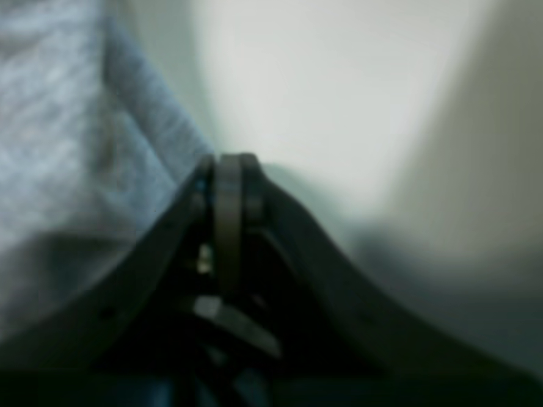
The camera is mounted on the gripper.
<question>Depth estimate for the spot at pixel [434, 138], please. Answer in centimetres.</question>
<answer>That's 12.5 centimetres.</answer>
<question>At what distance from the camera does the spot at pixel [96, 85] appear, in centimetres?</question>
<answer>Its depth is about 11.3 centimetres.</answer>
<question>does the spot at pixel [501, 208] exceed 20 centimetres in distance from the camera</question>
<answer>No</answer>
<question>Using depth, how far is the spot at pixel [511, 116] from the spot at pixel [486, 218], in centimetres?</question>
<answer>Estimated: 3.6 centimetres.</answer>
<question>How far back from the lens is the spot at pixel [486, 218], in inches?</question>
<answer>Roughly 5.0 inches from the viewpoint.</answer>
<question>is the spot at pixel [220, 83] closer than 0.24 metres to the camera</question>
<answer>Yes</answer>
